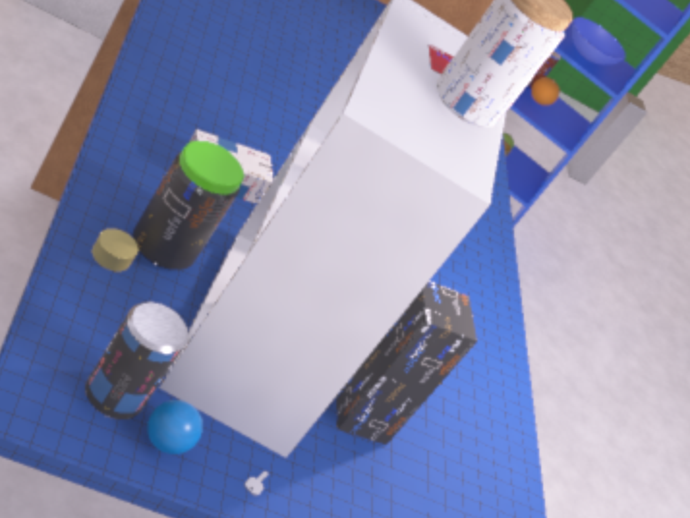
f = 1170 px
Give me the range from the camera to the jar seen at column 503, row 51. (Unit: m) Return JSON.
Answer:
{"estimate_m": 1.14}
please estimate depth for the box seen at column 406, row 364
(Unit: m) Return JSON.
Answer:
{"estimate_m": 1.34}
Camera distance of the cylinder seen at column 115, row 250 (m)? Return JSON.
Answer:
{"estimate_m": 1.40}
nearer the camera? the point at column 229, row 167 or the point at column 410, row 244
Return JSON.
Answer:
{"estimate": "point at column 410, row 244"}
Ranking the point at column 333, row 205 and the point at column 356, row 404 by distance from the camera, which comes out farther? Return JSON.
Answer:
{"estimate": "point at column 356, row 404"}
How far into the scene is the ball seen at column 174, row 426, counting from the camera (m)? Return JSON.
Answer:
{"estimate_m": 1.22}
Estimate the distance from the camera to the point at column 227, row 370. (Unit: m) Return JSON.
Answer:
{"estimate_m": 1.28}
